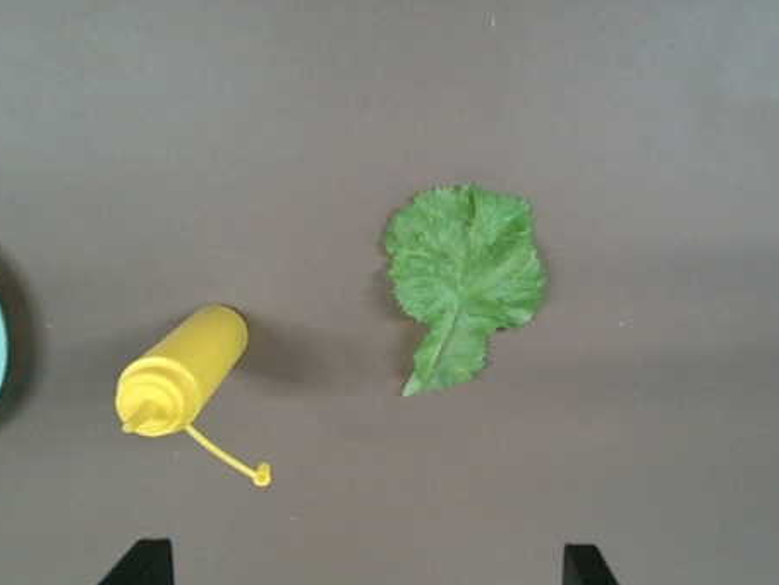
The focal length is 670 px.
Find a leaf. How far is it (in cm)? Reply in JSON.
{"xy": [465, 271], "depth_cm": 49.5}
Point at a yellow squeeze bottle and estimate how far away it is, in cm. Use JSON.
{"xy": [163, 390], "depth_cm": 36.8}
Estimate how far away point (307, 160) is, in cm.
48.1
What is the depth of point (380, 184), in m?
0.488
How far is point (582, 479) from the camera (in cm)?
55.9
